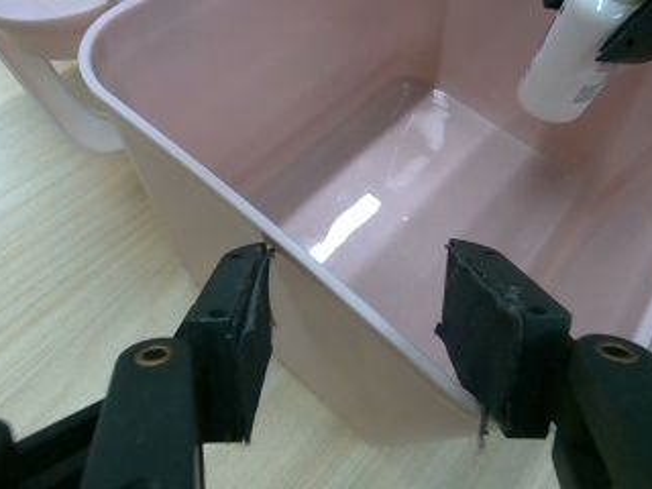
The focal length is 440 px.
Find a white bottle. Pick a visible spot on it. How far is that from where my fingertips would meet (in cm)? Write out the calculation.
Where the fingertips would meet: at (363, 270), depth ≈ 11.2 cm
White bottle: at (565, 76), depth ≈ 17.6 cm
Ahead = object depth − fingertip depth = 17.6 − 11.2 = 6.4 cm
Right of the fingertips ≈ 8.7 cm
Down from the fingertips ≈ -7.4 cm
Straight-line distance = √(ahead² + right² + down²) = √(6.4² + 8.7² + (-7.4)²) = 13.1 cm
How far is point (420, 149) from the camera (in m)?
0.28
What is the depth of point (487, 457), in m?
0.20
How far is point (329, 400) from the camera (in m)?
0.19
